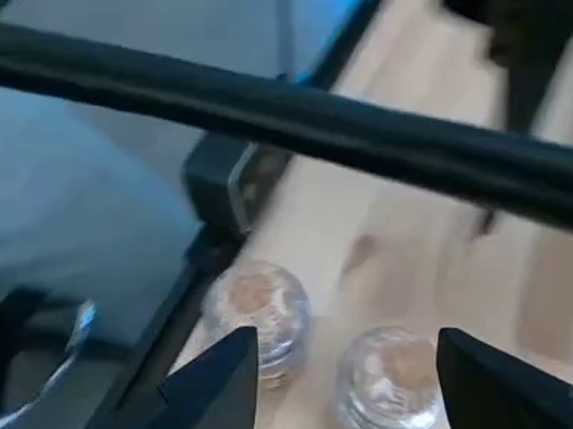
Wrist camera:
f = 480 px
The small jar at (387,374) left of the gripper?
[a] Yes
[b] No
[b] No
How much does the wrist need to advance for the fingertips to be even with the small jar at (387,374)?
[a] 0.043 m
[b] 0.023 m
[a] 0.043 m
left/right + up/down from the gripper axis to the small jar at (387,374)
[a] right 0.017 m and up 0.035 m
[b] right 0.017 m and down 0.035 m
[b] right 0.017 m and down 0.035 m
